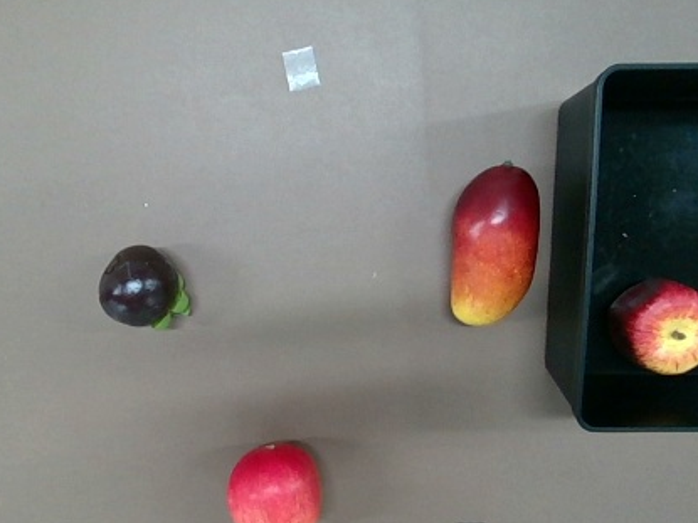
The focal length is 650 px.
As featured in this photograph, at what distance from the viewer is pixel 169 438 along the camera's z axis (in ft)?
1.794

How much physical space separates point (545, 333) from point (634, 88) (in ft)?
0.646

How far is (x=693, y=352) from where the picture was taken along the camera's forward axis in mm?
478

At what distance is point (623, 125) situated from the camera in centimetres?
51.9

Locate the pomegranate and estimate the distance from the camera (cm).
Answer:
(273, 495), 48.4 cm

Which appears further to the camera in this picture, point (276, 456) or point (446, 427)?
point (446, 427)

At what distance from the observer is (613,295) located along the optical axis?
53.8cm

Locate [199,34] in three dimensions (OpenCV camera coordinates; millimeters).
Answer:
(-116, -174, 502)

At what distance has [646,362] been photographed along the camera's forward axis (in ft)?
1.591

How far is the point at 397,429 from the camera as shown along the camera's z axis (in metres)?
0.549

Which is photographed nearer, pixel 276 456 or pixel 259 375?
pixel 276 456

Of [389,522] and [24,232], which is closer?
[24,232]

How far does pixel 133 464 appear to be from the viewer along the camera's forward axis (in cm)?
55.0

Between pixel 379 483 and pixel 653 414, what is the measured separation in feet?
0.736

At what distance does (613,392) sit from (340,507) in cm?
24.4

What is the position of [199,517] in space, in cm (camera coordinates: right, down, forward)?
(-13.3, 22.7, 55.8)

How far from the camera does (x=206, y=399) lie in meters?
0.542

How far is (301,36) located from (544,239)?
0.812 feet
